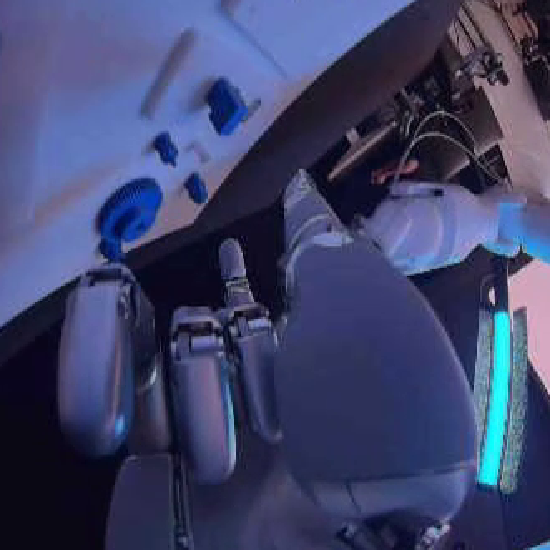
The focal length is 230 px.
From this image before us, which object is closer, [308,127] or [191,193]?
[191,193]

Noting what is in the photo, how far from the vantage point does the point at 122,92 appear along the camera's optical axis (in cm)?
8.7

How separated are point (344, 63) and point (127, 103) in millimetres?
235

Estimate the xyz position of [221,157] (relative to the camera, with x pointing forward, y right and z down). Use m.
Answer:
(0.238, -0.061, -0.107)

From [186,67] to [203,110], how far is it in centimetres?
4.2

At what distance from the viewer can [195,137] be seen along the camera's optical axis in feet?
0.563

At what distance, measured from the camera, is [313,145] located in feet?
1.507

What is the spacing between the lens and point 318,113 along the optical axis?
31.1 centimetres

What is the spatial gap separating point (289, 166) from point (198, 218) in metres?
0.242

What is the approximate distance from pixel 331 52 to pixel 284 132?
0.129 metres

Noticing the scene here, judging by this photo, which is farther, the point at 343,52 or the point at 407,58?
the point at 407,58

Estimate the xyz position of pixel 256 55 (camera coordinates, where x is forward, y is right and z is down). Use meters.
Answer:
(0.129, -0.015, -0.123)

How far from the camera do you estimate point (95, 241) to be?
0.171 m

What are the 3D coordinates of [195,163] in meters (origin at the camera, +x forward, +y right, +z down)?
(0.209, -0.081, -0.090)

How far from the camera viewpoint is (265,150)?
1.015 feet

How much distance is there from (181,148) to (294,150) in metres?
0.284

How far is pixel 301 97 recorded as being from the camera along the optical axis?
0.232 m

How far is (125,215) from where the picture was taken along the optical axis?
16.0 centimetres

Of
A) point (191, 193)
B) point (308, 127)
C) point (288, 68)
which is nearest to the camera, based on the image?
point (288, 68)

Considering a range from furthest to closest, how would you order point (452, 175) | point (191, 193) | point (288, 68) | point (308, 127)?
1. point (452, 175)
2. point (308, 127)
3. point (191, 193)
4. point (288, 68)

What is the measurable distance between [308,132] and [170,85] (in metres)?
0.304

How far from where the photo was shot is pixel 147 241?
26.9cm
